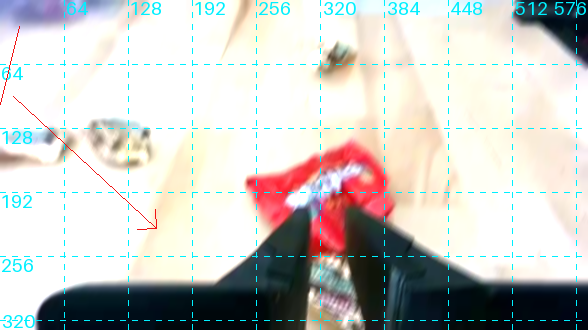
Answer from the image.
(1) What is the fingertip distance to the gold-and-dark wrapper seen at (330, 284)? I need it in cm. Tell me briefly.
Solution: Close to 4.1 cm.
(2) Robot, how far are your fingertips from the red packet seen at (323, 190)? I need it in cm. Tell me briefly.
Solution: Roughly 5.0 cm.
